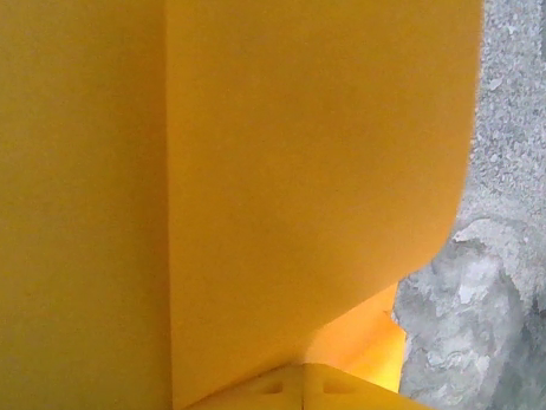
Out of the surface at <115, 124> and the surface at <535, 359>, which is closer in? Tell me briefly.

The closer one is the surface at <115, 124>.

what is distance of the surface at <278, 214> to the camera
Tell me briefly.

68 mm.

How much farther from the viewer is the surface at <525, 71> than the surface at <168, 128>? Tell me briefly.

I'd say 61 mm.

How far does the camera sit from the surface at <239, 377>? Tell me briefly.

The depth is 78 mm.

I want to know how far the surface at <200, 364> is from the camera. Tell me briefly.

72 mm.

